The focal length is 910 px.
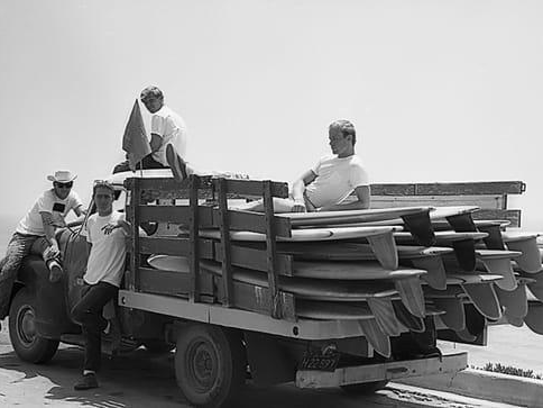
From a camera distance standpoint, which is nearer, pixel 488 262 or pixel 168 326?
pixel 488 262

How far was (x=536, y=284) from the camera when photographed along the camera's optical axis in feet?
22.1

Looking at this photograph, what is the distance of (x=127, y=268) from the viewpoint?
779cm

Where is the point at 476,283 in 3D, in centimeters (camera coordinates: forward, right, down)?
(608, 136, 53)

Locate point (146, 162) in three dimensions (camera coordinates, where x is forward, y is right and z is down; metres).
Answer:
(8.84, -1.21, -0.40)

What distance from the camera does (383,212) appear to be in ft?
20.2

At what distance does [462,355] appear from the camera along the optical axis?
23.3ft

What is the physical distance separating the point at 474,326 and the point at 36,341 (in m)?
4.31

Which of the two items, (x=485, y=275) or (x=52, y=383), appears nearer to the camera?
(x=485, y=275)

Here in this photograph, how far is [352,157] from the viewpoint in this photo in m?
7.47

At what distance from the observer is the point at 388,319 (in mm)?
5785

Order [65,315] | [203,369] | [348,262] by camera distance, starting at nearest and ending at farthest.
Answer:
[348,262]
[203,369]
[65,315]

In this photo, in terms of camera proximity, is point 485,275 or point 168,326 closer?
point 485,275

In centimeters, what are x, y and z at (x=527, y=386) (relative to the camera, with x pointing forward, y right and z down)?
(762, 213, 151)

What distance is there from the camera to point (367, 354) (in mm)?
6155

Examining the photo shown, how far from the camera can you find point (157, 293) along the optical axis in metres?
7.41

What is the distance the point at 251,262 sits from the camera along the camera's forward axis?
6476mm

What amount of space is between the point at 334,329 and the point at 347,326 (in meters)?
0.08

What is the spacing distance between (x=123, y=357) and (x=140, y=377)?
42.2 inches

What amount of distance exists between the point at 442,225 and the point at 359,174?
1284mm

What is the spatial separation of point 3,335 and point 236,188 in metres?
5.45

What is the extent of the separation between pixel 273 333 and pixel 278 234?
0.68 metres

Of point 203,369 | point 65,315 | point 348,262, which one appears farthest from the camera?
point 65,315
